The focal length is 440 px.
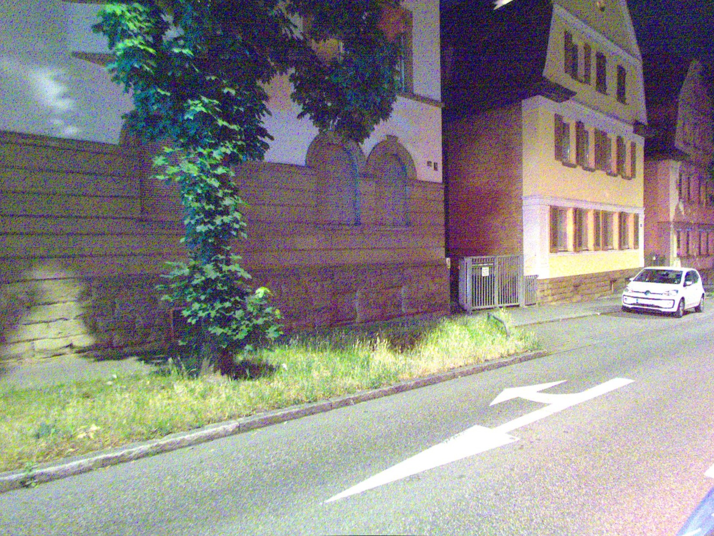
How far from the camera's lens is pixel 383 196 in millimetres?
10292

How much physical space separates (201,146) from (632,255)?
19.9m

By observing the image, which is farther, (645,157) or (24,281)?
(645,157)

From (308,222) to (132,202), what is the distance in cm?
314

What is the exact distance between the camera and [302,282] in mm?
8753

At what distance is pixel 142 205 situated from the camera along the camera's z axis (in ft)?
23.5

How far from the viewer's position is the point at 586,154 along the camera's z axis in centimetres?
1696

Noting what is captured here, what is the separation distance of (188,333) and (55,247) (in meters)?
2.84

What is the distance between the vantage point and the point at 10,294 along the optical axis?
6040 mm

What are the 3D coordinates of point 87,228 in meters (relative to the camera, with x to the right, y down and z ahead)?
(-3.90, -0.54, 6.59)

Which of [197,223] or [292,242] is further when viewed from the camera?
[292,242]

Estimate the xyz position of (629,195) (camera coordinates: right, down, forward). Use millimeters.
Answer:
(11870, -3032, 18787)

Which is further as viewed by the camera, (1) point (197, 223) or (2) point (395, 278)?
(2) point (395, 278)

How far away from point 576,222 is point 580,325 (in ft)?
21.4

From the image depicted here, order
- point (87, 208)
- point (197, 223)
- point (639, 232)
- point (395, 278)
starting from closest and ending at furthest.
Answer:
point (197, 223)
point (87, 208)
point (395, 278)
point (639, 232)

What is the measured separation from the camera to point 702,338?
29.3 feet

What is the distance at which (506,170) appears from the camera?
1528 cm

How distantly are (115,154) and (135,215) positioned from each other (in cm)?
90

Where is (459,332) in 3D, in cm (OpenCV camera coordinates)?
(181, 110, 772)

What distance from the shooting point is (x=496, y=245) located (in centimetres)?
1578

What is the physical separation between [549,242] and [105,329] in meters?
13.1

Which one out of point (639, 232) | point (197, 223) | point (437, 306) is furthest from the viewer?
point (639, 232)

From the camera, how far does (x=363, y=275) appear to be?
9.71 meters
